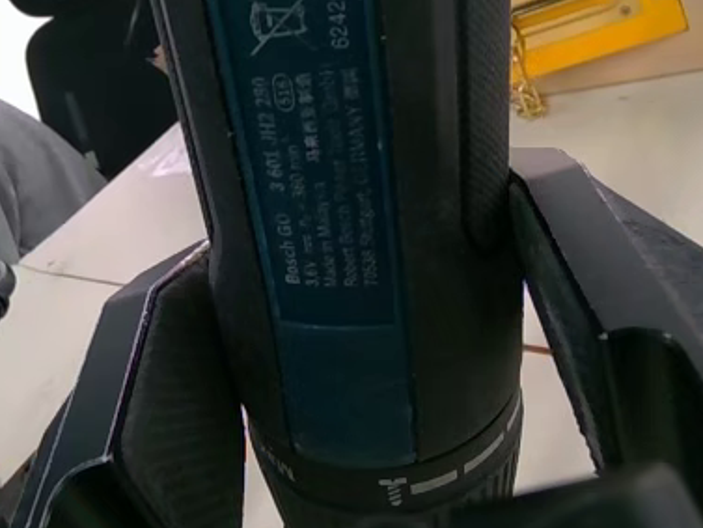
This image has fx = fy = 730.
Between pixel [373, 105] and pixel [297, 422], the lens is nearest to pixel [373, 105].
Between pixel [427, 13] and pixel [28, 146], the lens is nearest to pixel [427, 13].
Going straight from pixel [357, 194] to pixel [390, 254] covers 0.007 meters.
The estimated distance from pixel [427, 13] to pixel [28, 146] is 1.025 meters.
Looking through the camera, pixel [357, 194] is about 0.065 meters away.
